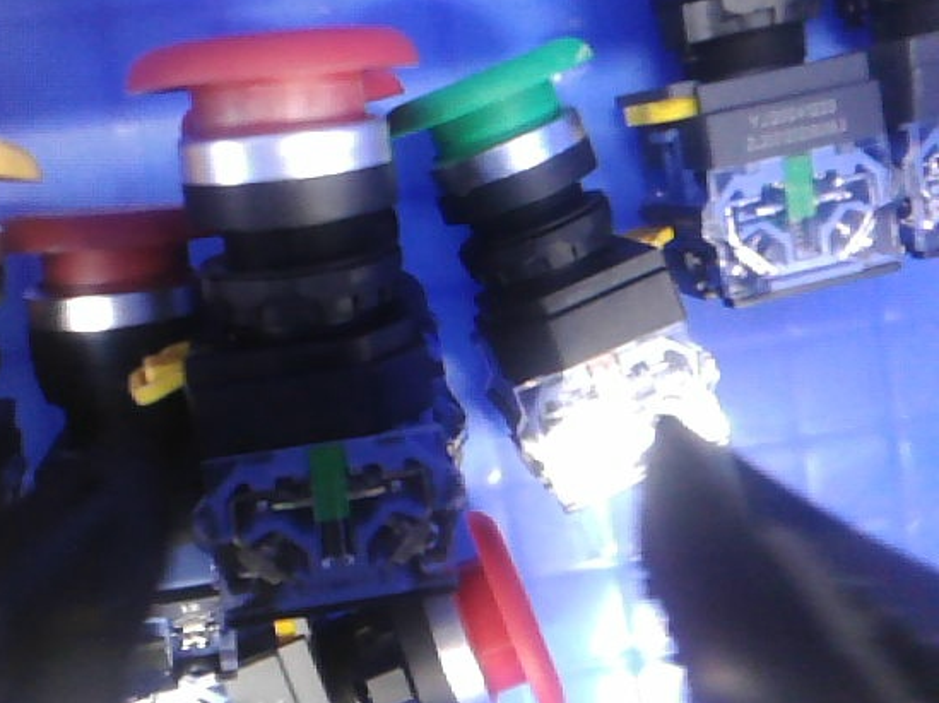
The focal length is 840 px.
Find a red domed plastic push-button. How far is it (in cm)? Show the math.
Position in the image: (491, 601)
Endpoints: (466, 635), (532, 610)
Apparent size = √((532 − 466)² + (635 − 610)²) = 71 px
True size ≈ 1.2 cm
Depth = focal length × true size ÷ apparent size = 840 × 1.2 ÷ 71 = 14.2 cm
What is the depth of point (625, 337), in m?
0.146
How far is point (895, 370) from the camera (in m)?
0.185
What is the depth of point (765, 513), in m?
0.082
